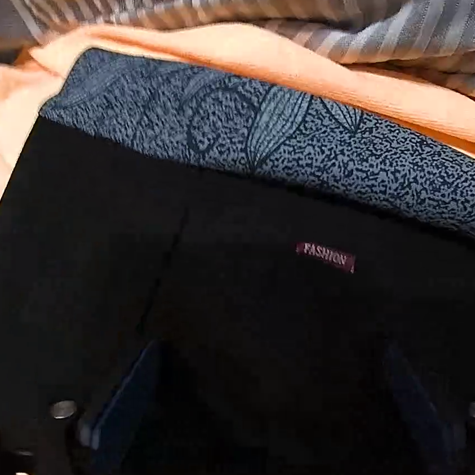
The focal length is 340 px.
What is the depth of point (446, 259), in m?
0.125
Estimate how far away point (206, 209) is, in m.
0.136
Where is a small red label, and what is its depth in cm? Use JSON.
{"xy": [338, 258], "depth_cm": 12.8}
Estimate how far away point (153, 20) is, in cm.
17.4
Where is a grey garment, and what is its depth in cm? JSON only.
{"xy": [184, 113], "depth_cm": 13.9}
